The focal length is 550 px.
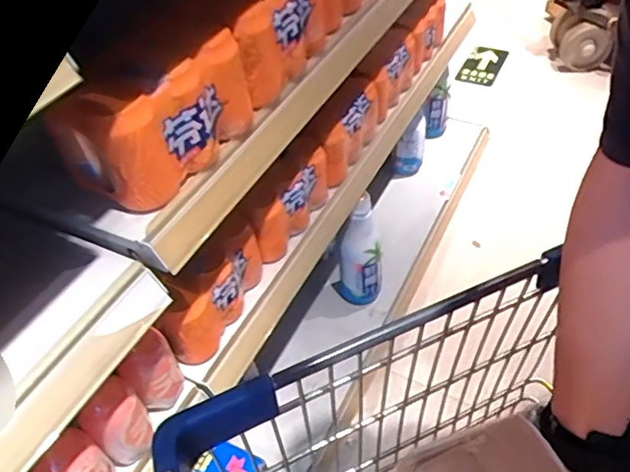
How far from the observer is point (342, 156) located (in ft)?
3.131

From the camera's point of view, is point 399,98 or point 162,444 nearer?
point 162,444

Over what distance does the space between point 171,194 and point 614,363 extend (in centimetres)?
41.9

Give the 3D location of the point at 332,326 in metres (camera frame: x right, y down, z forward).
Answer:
(0.038, 0.202, 1.228)

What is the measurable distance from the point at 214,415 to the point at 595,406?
0.252m

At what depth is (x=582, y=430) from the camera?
0.387m

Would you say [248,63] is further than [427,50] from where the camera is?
No

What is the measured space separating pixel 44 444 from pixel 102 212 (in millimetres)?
223

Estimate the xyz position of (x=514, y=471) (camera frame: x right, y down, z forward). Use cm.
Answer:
(8.8, 10.4, 24.3)

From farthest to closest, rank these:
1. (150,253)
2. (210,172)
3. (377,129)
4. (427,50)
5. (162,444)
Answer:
(427,50) > (377,129) > (210,172) > (150,253) > (162,444)

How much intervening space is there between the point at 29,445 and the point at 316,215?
57.2cm

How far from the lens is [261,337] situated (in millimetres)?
809

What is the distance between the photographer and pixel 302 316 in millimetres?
1241

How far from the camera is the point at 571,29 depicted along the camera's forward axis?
2013mm

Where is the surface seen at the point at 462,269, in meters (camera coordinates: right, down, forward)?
(0.411, 0.093, 1.542)

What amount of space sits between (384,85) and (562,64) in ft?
4.589

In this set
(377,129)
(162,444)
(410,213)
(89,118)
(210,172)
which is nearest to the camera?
(162,444)

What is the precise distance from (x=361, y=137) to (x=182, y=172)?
20.57 inches

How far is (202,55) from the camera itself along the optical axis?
536 mm

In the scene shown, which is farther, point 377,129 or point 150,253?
point 377,129

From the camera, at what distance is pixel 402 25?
1.063 meters

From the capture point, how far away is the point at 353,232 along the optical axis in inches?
43.62

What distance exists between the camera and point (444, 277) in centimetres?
149.6
